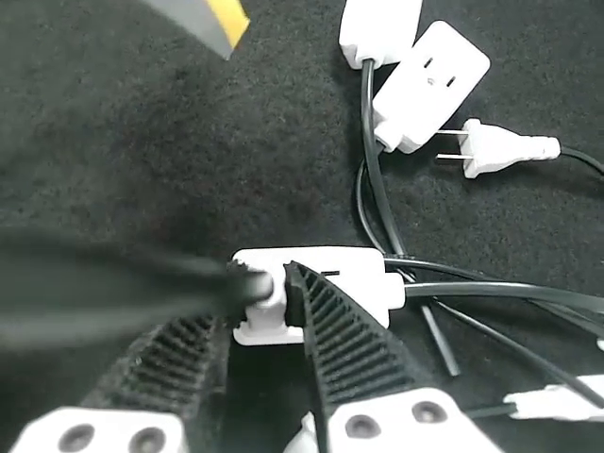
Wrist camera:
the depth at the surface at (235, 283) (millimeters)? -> Roughly 116mm
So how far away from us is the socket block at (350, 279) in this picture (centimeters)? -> Roughly 13.0cm
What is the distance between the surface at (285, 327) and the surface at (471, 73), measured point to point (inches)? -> Roughly 4.9in
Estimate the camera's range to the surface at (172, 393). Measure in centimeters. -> Roughly 8.3cm
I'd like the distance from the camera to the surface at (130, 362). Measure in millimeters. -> Roughly 89mm
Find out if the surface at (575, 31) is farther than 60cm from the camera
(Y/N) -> N
